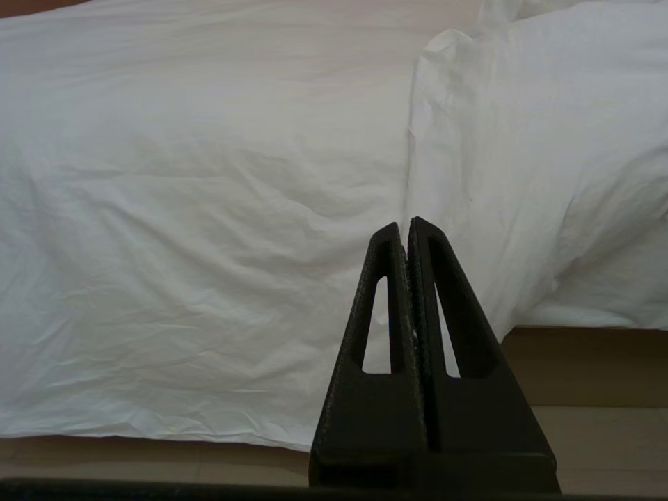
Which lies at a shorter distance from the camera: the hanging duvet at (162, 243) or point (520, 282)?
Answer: Point (520, 282).
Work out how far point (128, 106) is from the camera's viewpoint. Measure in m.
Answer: 0.568 m.
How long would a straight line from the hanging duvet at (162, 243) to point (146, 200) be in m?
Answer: 0.053 m.
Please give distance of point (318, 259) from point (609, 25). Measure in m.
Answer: 0.448 m.
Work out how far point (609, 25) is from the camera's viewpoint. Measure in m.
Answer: 0.523 m.
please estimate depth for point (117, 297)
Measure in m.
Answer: 0.570 m.
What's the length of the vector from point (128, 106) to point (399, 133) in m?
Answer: 0.329 m.
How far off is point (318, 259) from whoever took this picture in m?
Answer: 0.542 m.
